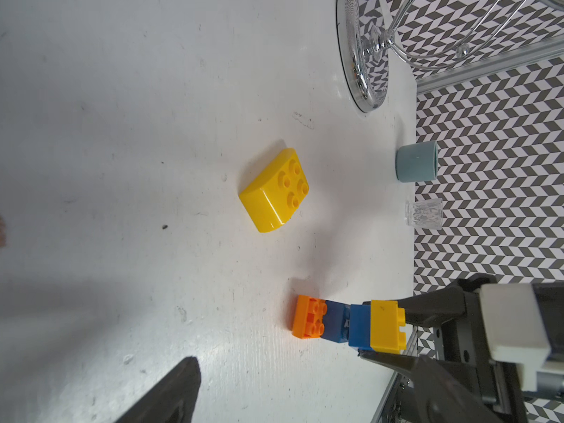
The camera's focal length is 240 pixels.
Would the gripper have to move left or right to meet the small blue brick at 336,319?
right
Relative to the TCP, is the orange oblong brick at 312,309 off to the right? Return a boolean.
true
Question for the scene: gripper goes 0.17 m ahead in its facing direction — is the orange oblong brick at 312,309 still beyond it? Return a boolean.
false
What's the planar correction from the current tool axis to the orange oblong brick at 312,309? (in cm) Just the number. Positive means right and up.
[1.9, -6.6]
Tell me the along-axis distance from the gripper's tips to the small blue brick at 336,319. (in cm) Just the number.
9.1
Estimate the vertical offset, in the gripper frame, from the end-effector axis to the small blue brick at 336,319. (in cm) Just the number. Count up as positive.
-7.7
